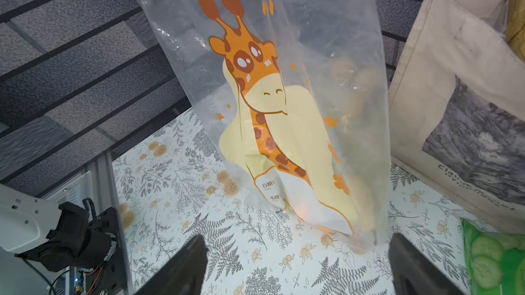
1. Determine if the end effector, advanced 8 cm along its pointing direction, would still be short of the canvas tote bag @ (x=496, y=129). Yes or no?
yes
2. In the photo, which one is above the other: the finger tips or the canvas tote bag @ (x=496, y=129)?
the canvas tote bag @ (x=496, y=129)
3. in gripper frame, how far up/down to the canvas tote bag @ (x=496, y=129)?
down: 2.6 cm
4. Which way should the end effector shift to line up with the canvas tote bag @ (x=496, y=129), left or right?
right
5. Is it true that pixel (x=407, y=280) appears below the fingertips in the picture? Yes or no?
yes
